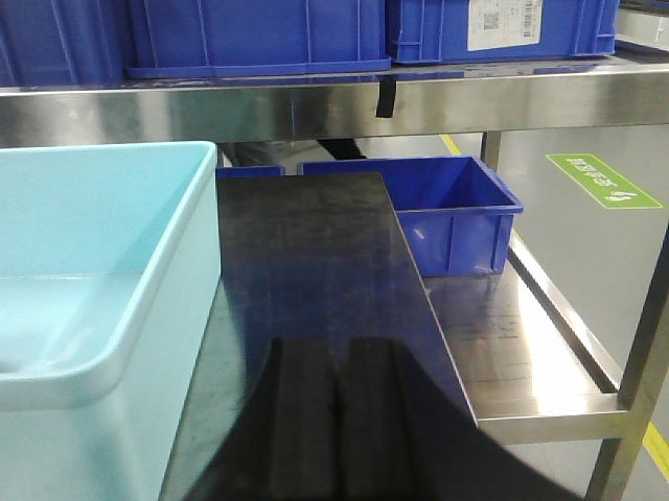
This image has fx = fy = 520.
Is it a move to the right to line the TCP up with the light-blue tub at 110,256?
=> No
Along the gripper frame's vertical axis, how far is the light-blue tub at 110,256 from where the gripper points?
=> 87 millimetres down
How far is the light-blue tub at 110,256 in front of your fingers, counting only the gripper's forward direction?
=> 263 millimetres
